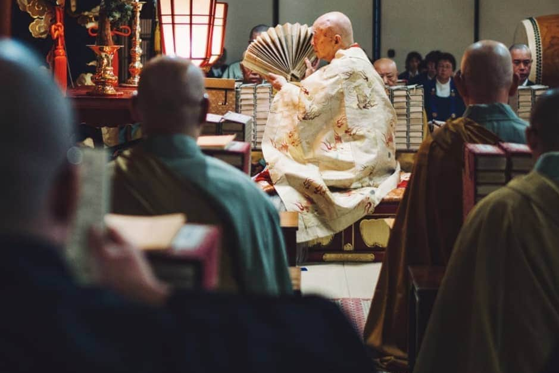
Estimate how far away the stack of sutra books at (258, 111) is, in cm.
554.7
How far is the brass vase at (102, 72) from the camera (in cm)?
469.1
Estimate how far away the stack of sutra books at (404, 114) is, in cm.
544.5
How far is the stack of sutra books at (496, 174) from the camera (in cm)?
269.3
